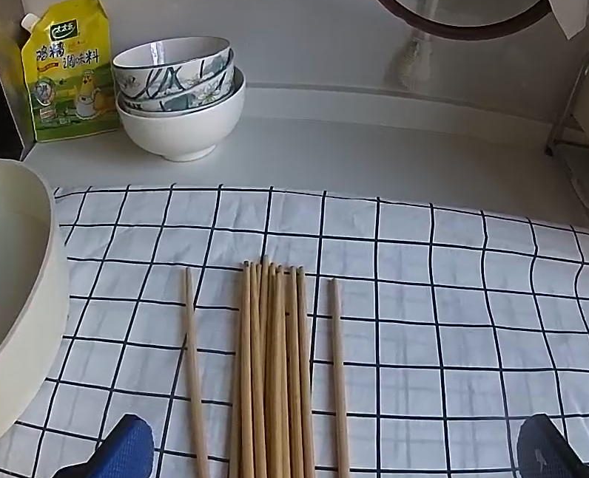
Q: Distance of the surface at (499, 269) from the lens?
A: 36.5 cm.
Q: Estimate the distance between the camera and the surface at (541, 191).
A: Depth: 45.5 cm.
Q: Tell me if the surface at (448, 97) is beyond 30 cm from the camera. (Y/N)
A: Y
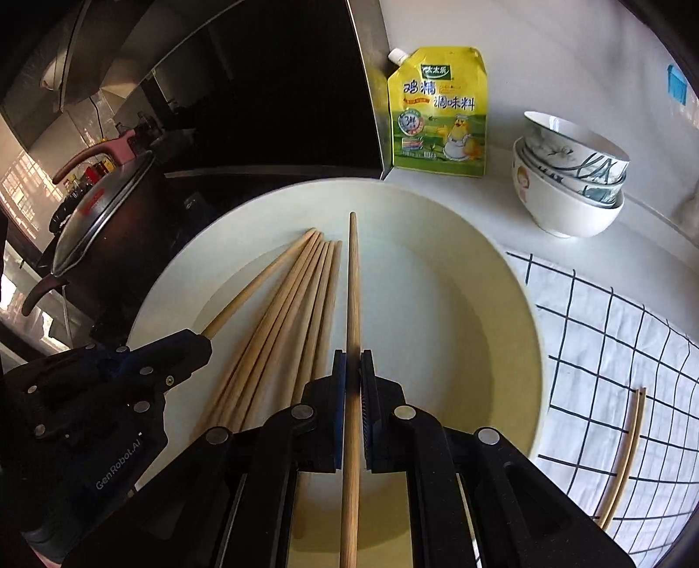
Q: Distance of the surface at (436, 79) from the lens?
A: 23.1 cm.
Q: Estimate the distance between the camera and the surface at (160, 204).
A: Depth: 22.2 cm.
Q: Tell me if the surface at (378, 397) is beyond 6.1 cm from the camera. (Y/N)
A: Y
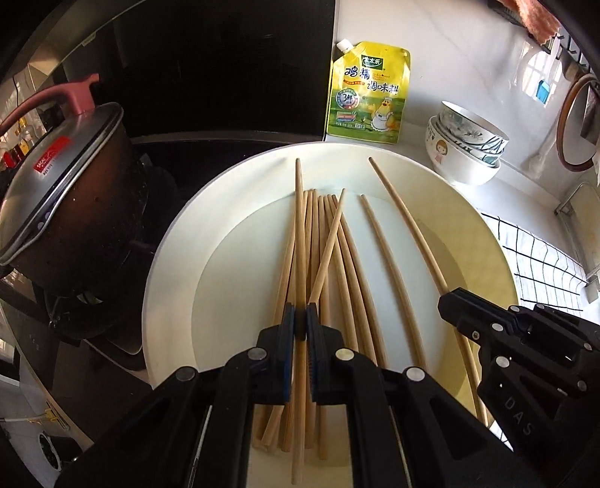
Q: Distance of the surface at (427, 83) from the lens?
A: 25.4 cm.
Q: Estimate the distance between the camera and the surface at (237, 261).
A: Depth: 19.6 cm.
Q: Tell me if the surface at (431, 177) is beyond 8 cm from the camera. (Y/N)
A: Y
